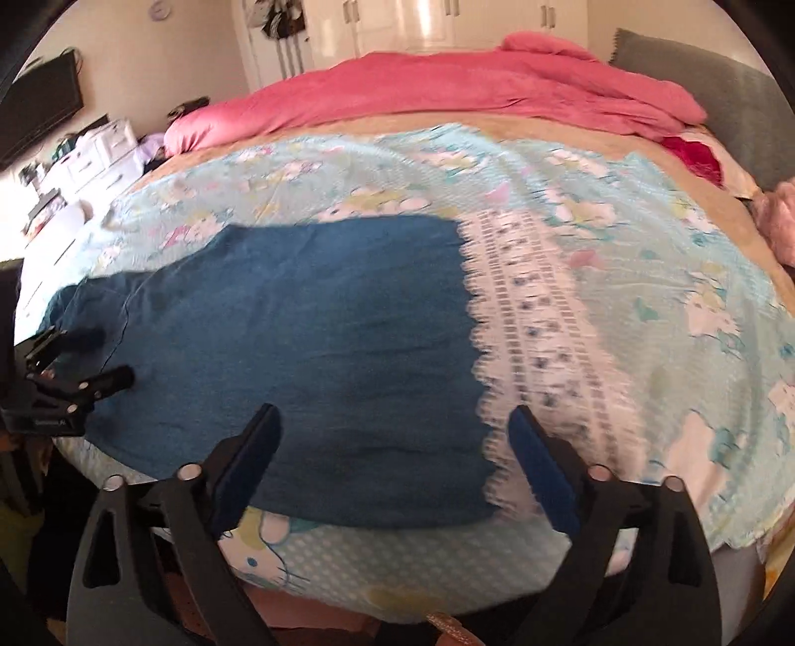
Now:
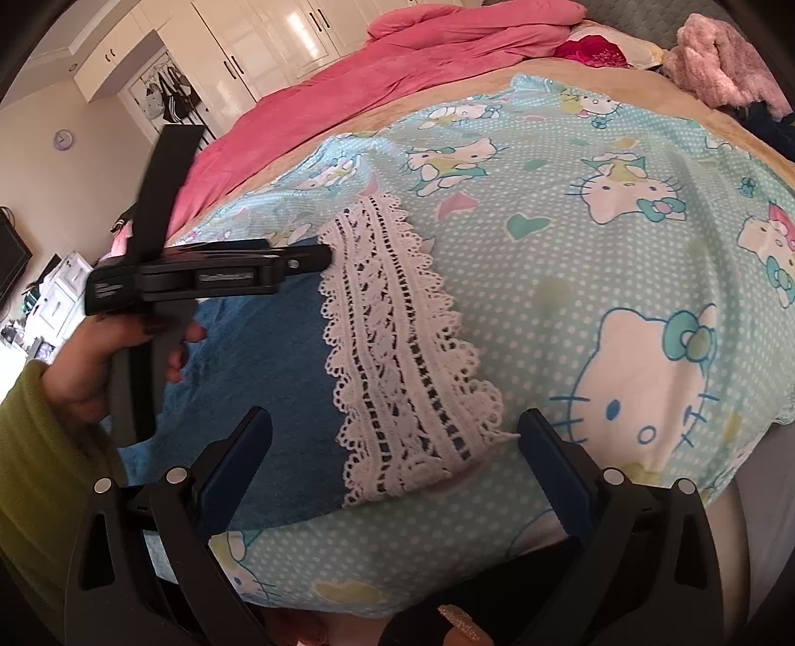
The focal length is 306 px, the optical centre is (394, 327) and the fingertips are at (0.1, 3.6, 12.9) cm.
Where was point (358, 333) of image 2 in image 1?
[524, 351]
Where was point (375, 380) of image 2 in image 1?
[536, 406]
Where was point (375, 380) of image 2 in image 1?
[537, 407]
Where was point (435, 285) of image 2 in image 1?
[593, 336]
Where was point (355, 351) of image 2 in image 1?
[518, 369]
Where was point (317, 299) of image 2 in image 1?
[457, 290]
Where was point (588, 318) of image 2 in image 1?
[678, 410]
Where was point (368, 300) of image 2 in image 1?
[531, 322]
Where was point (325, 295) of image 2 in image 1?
[472, 292]
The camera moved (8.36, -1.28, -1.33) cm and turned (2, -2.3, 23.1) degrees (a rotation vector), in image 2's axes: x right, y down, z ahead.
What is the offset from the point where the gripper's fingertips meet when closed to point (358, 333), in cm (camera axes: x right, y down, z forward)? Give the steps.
In image 1: (524, 351)
Lens distortion: small
With the camera's turn undone = (524, 351) rotated by (-2, 2.3, -23.1) degrees = (540, 306)
Disparity in x = 540 − 358 = 182 px
Pixels from centre = 540 − 394 = 146 px
Depth = (focal length × move right − pixels from centre × move ahead) / disparity = (306 × 8.36 − 146 × (-1.33)) / 182 = (2558.16 − (-194.18)) / 182 = 2752.34 / 182 = 15.1 cm
Right of the camera = (x − centre x) × depth / focal length = (358 − 394) × 15.1 / 306 = -1.8 cm
Down from the camera = (y − centre y) × depth / focal length = (333 − 327) × 15.1 / 306 = 0.3 cm
Offset = (right, down, depth) − fingertips = (-1.8, 0.3, 15.1) − (0.1, 3.6, 12.9) = (-1.9, -3.3, 2.2) cm
Between the fingers? no
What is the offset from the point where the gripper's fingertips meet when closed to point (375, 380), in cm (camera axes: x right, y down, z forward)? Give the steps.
In image 1: (536, 406)
Lens distortion: too large to triangulate
Depth ≈ 12.8 cm
Right of the camera = (x − centre x) × depth / focal length = (375 − 394) × 12.8 / 306 = -0.8 cm
Down from the camera = (y − centre y) × depth / focal length = (380 − 327) × 12.8 / 306 = 2.2 cm
Offset = (right, down, depth) − fingertips = (-0.8, 2.2, 12.8) − (0.1, 3.6, 12.9) = (-0.9, -1.4, -0.1) cm
Between the fingers? maybe
